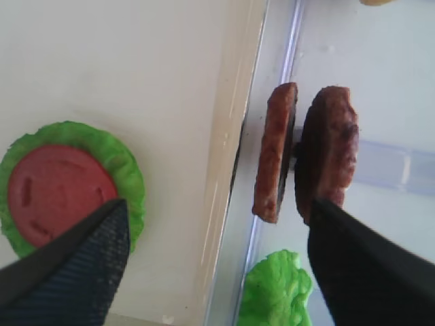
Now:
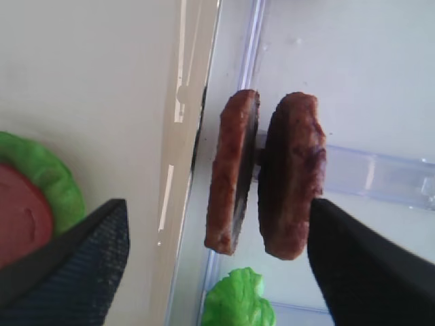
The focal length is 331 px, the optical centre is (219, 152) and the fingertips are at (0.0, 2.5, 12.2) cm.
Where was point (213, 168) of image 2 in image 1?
[262, 144]
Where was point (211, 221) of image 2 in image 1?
[259, 187]
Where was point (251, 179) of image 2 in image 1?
[288, 169]
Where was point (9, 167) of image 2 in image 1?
[85, 152]
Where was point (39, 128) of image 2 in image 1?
[109, 123]
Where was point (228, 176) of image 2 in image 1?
[275, 148]
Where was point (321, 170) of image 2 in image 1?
[355, 141]
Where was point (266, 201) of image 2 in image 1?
[303, 182]
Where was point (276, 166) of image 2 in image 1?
[313, 148]
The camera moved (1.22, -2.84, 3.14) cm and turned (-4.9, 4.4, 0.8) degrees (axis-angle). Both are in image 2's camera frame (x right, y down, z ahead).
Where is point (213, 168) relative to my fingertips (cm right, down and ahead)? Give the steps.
Same point in image 1: (262, 144)
Lens distortion: small
With the camera's turn undone = (262, 144) rotated by (4.9, -4.4, -0.8) degrees = (236, 115)
Parallax in y = 115 − 168 = -53 px
Pixels from centre = 115 − 152 = -37 px
Depth = (focal length × move down − pixels from centre × move ahead) / parallax = (331 × (-2.84) − (-37) × 3.14) / (-53) = (-940.04 − (-116.18)) / (-53) = -823.86 / (-53) = 15.5 cm
Right of the camera = (x − centre x) × depth / focal length = (213 − 219) × 15.5 / 331 = -0.3 cm
Down from the camera = (y − centre y) × depth / focal length = (168 − 152) × 15.5 / 331 = 0.7 cm
Offset = (right, down, depth) − fingertips = (-0.3, 0.7, 15.5) − (0.0, 2.5, 12.2) = (-0.3, -1.8, 3.3) cm
Would the fingertips close on that exact spot? no
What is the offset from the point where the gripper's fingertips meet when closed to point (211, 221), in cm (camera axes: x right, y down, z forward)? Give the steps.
Same point in image 1: (259, 187)
Lens distortion: small
With the camera's turn undone = (259, 187) rotated by (4.9, -4.4, -0.8) degrees = (234, 158)
Parallax in y = 158 − 221 = -63 px
Pixels from centre = 158 − 152 = 6 px
Depth = (focal length × move down − pixels from centre × move ahead) / parallax = (331 × (-2.84) − 6 × 3.14) / (-63) = (-940.04 − 18.84) / (-63) = -958.88 / (-63) = 15.2 cm
Right of the camera = (x − centre x) × depth / focal length = (211 − 219) × 15.2 / 331 = -0.4 cm
Down from the camera = (y − centre y) × depth / focal length = (221 − 152) × 15.2 / 331 = 3.2 cm
Offset = (right, down, depth) − fingertips = (-0.4, 3.2, 15.2) − (0.0, 2.5, 12.2) = (-0.4, 0.7, 3.0) cm
Would the fingertips close on that exact spot? no
